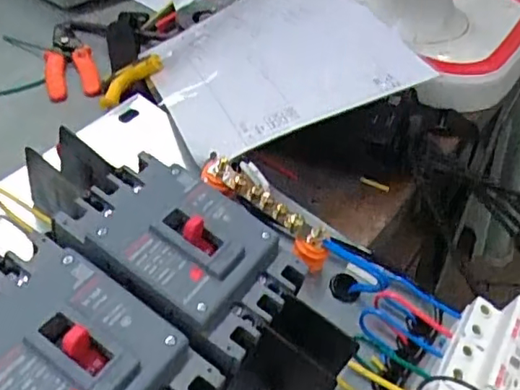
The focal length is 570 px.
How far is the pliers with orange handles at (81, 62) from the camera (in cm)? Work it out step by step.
Edges: (62, 22), (62, 101)
Real span ≈ 8.8 cm
Span in pixels = 101 − 22 = 79 px
Depth = focal length × real span / span in pixels = 570 × 8.8 / 79 = 63.5 cm
